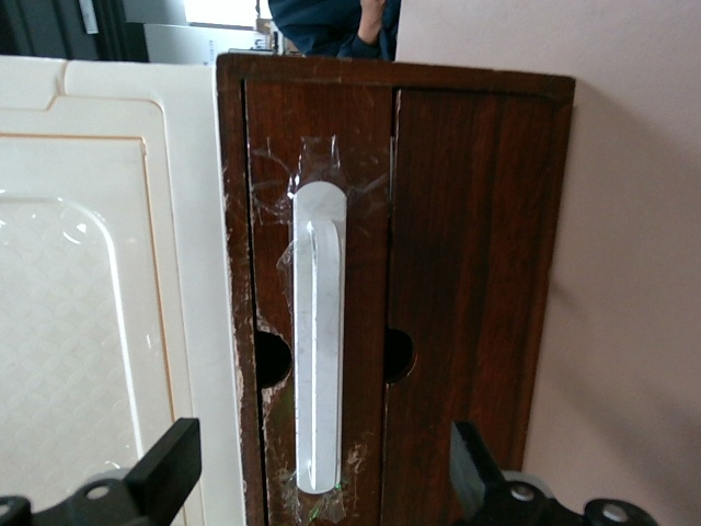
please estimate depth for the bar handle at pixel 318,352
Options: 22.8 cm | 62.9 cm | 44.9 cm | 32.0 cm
22.8 cm
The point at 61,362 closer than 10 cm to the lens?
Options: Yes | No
No
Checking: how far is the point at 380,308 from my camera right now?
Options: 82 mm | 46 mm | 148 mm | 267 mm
267 mm
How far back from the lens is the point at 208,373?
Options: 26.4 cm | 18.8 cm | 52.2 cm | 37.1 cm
26.4 cm
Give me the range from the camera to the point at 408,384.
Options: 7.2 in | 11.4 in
11.4 in
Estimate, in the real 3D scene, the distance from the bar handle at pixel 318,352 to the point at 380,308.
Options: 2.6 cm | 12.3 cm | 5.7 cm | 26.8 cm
5.7 cm
